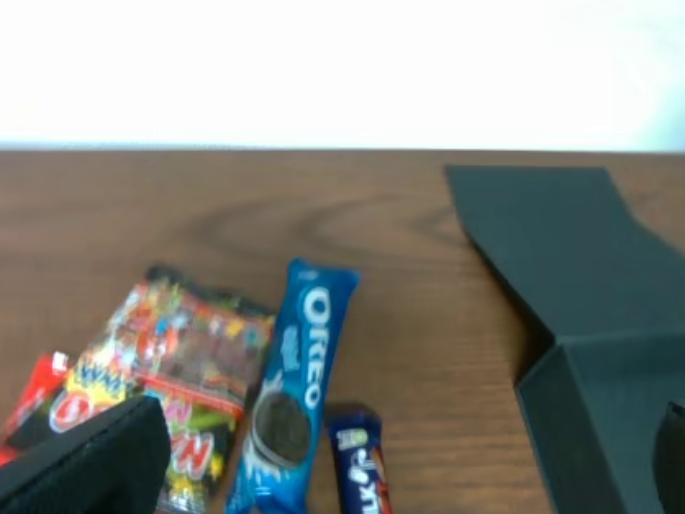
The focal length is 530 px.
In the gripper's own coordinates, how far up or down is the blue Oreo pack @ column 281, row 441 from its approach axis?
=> Down: 6.9 inches.
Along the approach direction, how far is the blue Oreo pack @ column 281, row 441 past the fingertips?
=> Roughly 6.3 inches.
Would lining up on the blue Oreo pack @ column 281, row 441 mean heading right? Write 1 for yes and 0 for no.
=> 0
